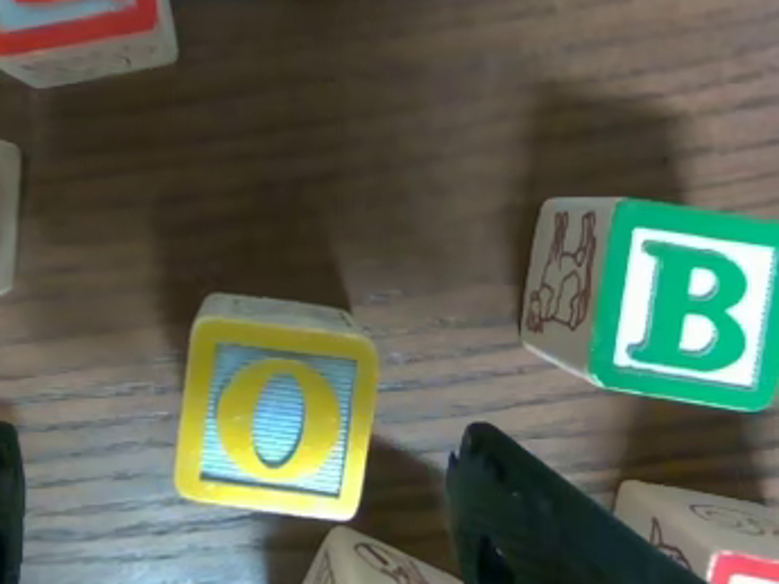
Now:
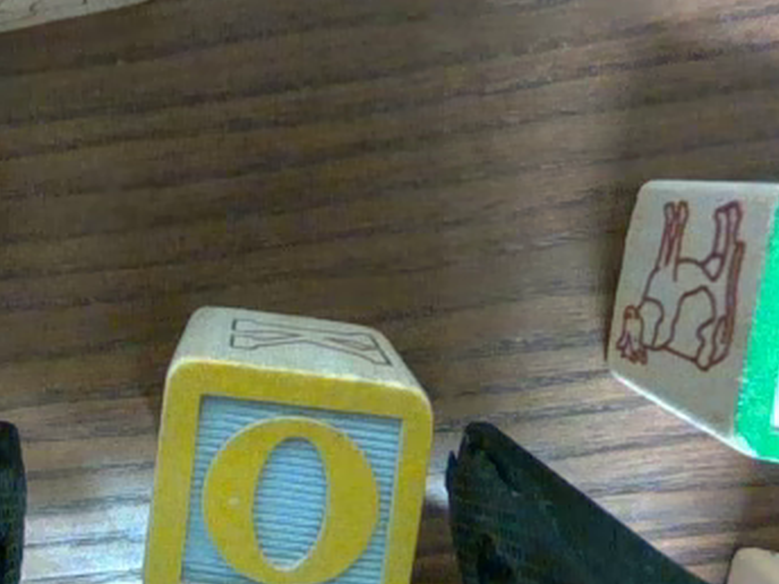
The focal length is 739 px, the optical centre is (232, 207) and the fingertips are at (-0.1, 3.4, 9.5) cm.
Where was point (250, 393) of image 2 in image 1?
[250, 342]
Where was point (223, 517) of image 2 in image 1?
[230, 429]
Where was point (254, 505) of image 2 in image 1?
[252, 422]
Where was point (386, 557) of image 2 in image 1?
[346, 461]
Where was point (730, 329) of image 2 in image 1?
[587, 299]
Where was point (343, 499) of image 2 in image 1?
[315, 417]
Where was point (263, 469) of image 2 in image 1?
[259, 397]
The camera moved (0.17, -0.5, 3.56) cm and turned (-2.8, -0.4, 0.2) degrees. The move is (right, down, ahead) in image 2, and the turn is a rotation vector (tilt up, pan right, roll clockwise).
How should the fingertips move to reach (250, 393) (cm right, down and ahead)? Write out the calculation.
Same point in image 1: (250, 342)
Lens distortion: small
With the camera's turn undone = (250, 342) rotated by (2.8, 0.4, -0.2) degrees = (255, 305)
Shift in y = 305 − 393 = -88 px
Pixels from centre = 305 − 207 = 98 px
Depth = (focal length × move down − pixels from centre × move ahead) / shift = (739 × (-0.5) − 98 × 3.56) / (-88) = (-369.5 − 348.88) / (-88) = -718.38 / (-88) = 8.2 cm
Right of the camera = (x − centre x) × depth / focal length = (250 − 232) × 8.2 / 739 = 0.2 cm
Down from the camera = (y − centre y) × depth / focal length = (393 − 207) × 8.2 / 739 = 2.1 cm
Offset = (right, down, depth) − fingertips = (0.2, 2.1, 8.2) − (-0.1, 3.4, 9.5) = (0.3, -1.3, -1.3) cm
Between the fingers? maybe
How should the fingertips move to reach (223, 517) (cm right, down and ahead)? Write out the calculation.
Same point in image 1: (230, 429)
Lens distortion: small
With the camera's turn undone = (230, 429) rotated by (2.8, 0.4, -0.2) degrees = (236, 390)
Shift in y = 390 − 517 = -127 px
Pixels from centre = 390 − 207 = 183 px
Depth = (focal length × move down − pixels from centre × move ahead) / shift = (739 × (-0.5) − 183 × 3.56) / (-127) = (-369.5 − 651.48) / (-127) = -1020.98 / (-127) = 8.0 cm
Right of the camera = (x − centre x) × depth / focal length = (223 − 232) × 8.0 / 739 = -0.1 cm
Down from the camera = (y − centre y) × depth / focal length = (517 − 207) × 8.0 / 739 = 3.4 cm
Offset = (right, down, depth) − fingertips = (-0.1, 3.4, 8.0) − (-0.1, 3.4, 9.5) = (0.0, 0.0, -1.5) cm
Between the fingers? yes
